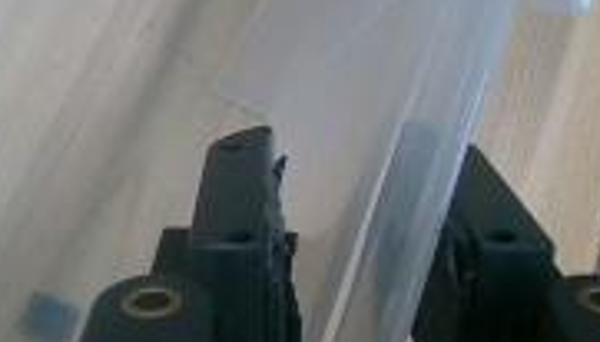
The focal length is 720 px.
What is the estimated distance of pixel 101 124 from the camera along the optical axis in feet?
0.556

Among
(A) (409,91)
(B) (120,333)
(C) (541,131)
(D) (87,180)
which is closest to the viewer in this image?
(B) (120,333)

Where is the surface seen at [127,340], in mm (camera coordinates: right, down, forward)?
(-15, 15, 62)

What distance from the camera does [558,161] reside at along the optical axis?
0.673 ft

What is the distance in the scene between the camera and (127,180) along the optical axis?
0.554 feet

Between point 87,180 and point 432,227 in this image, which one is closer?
point 432,227

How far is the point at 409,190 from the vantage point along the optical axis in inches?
3.21

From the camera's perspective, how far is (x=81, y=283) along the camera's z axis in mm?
162

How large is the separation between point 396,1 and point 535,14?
5.10 inches

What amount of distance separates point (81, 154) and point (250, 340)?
10.8 centimetres

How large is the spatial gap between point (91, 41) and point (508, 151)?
0.375 feet

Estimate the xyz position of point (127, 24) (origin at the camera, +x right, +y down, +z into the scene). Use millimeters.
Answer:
(-42, -35, 176)

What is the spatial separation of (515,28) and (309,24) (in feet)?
0.384

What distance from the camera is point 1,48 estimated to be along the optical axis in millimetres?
166

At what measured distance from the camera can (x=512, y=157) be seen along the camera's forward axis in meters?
0.201

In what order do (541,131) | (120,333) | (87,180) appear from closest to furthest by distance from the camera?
(120,333) → (87,180) → (541,131)

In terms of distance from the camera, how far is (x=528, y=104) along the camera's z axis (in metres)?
0.206

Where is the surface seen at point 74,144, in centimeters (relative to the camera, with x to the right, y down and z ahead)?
(-5.3, -0.6, 16.7)

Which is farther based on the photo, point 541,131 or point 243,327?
point 541,131

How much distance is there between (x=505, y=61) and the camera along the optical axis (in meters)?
0.206

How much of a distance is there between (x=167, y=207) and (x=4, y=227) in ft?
0.120

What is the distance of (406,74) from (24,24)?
0.115 meters
